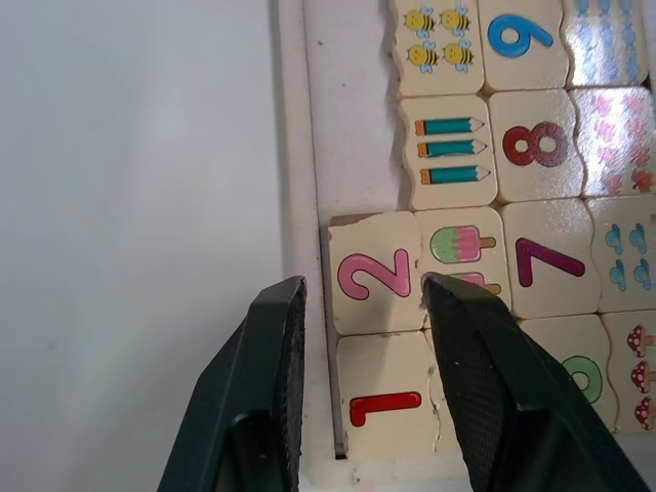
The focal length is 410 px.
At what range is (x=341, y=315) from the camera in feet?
0.399

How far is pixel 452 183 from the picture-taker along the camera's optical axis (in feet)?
0.414

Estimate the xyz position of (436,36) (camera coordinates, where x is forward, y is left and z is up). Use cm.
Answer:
(13.1, -3.5, 6.7)

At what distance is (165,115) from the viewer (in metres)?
0.130

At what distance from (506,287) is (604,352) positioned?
3.6 cm

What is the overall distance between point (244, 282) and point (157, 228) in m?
0.033

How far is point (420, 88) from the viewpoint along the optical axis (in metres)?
0.129

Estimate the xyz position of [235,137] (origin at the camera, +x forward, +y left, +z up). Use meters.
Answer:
(0.130, 0.030, 0.034)

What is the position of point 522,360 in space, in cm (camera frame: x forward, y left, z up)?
(6.5, -3.1, -1.9)

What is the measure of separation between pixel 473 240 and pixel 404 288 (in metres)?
0.026

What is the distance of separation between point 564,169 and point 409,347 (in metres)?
0.075

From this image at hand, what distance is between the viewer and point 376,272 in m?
0.122

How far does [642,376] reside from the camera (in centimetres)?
12.2

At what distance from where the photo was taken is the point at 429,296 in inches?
3.87

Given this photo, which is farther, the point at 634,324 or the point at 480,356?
the point at 634,324

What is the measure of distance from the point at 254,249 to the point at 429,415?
0.239ft

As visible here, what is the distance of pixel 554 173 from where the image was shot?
0.416ft

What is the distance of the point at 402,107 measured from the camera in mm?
128

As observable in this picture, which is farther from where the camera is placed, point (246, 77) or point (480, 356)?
point (246, 77)

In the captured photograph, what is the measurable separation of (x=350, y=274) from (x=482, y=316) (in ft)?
0.174
